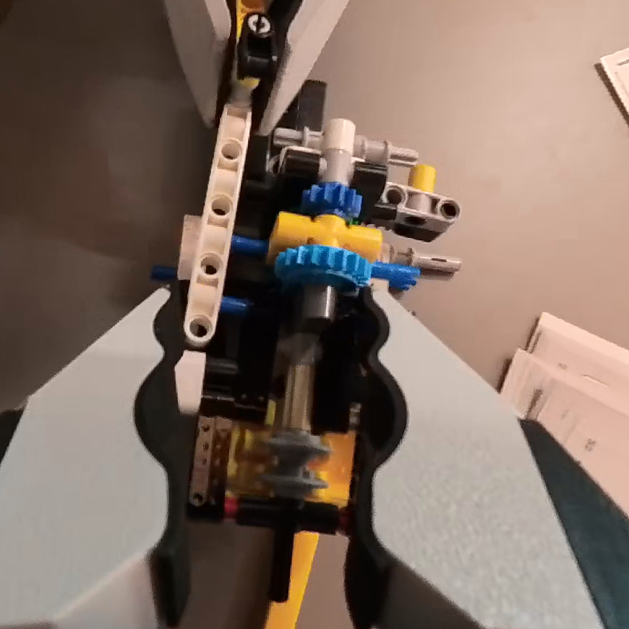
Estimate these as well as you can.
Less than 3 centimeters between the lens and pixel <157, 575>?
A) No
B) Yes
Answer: A
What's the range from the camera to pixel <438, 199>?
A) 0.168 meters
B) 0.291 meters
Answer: A
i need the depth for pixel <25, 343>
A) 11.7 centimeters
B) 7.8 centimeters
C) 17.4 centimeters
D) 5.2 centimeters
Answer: C
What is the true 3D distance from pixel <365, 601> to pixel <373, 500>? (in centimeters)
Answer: 1.3 centimeters
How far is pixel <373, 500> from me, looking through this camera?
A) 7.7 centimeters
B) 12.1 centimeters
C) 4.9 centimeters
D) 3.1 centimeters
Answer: A
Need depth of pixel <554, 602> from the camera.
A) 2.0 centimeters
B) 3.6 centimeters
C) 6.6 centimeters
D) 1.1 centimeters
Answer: C
